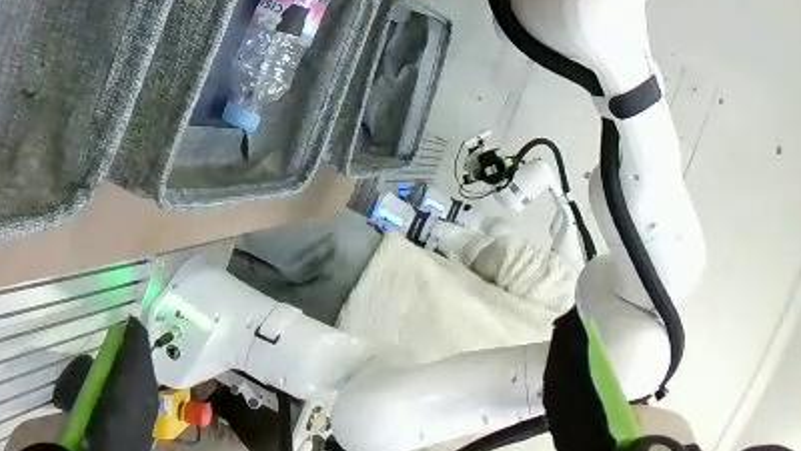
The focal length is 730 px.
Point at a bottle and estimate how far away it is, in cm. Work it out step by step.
Position in the image: (291, 7)
Edges: (251, 23), (306, 47)
Size in pixels = sqrt((306 - 251)**2 + (47 - 23)**2) = 60 px
Actual size ~ 5.0 cm
Depth = focal length * actual size / size in pixels = 730 * 5.0 / 60 = 60.8 cm
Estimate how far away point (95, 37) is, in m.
0.36
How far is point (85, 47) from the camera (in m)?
0.36
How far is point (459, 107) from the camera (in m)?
3.71
